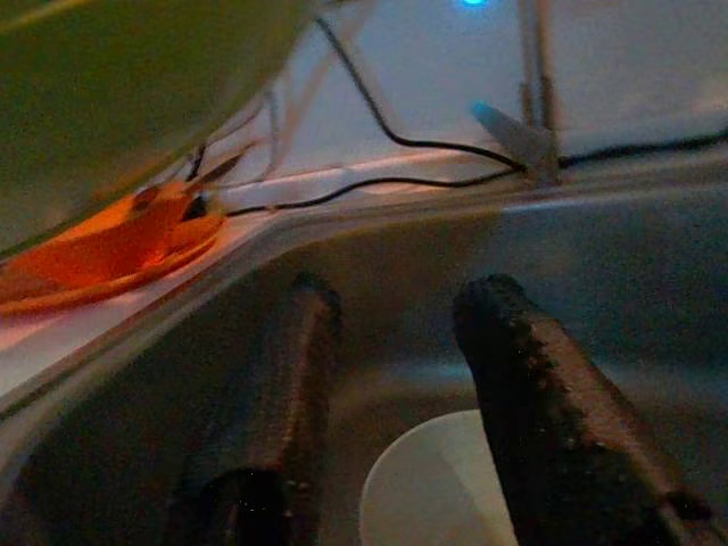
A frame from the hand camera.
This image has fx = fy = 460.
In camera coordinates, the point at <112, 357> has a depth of 26.8 centimeters.
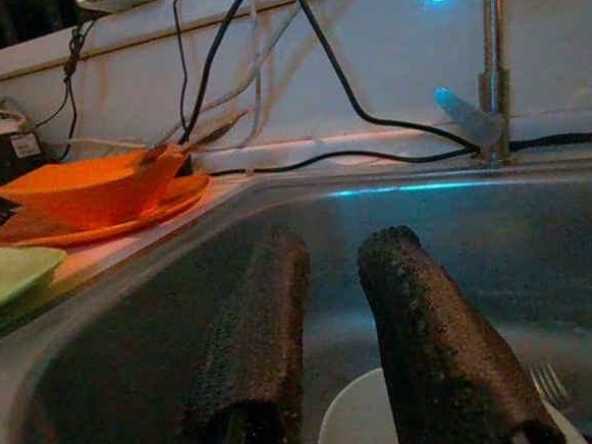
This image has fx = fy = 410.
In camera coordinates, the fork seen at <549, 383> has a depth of 35.9 centimeters.
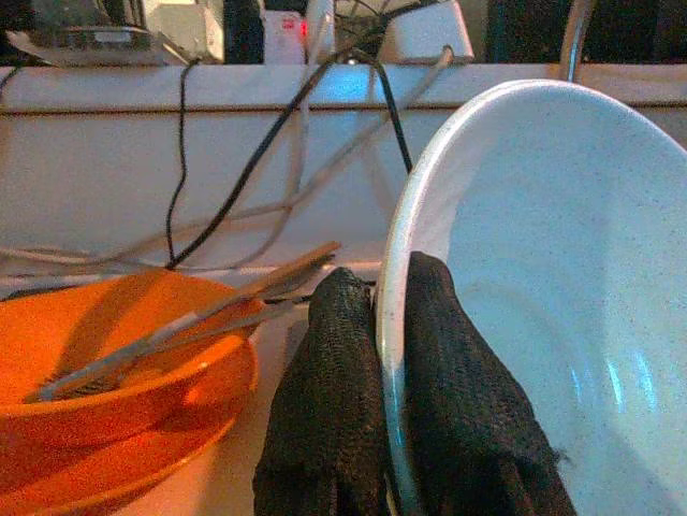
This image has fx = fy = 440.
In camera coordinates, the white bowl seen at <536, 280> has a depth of 16.1 centimeters.
